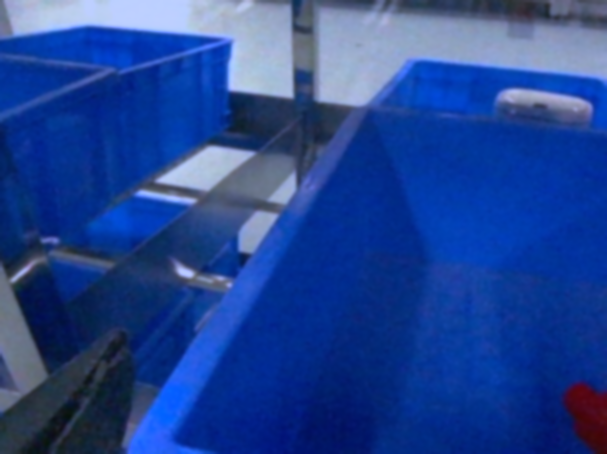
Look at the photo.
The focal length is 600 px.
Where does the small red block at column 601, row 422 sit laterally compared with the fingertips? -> right 7.2 inches
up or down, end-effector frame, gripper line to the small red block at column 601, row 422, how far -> down 10.5 inches
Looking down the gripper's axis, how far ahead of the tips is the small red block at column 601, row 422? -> 8.6 inches
